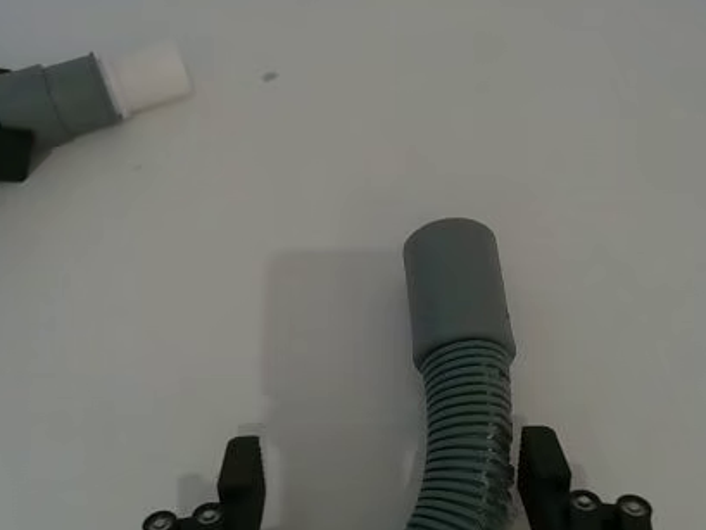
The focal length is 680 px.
Find the depth of the surface at (541, 413). 18.4 cm.
depth from camera for the surface at (52, 401) 18.8 cm.
Would you say the surface at (497, 102) sits under 40 cm away from the camera? Yes.
In this picture, how far from the camera is the surface at (648, 323)? 20.0 cm.
I need the depth offset of the surface at (37, 232) relative to the surface at (447, 363), please. 6.0 cm.
Estimate the camera's range to the surface at (611, 44). 25.7 cm.
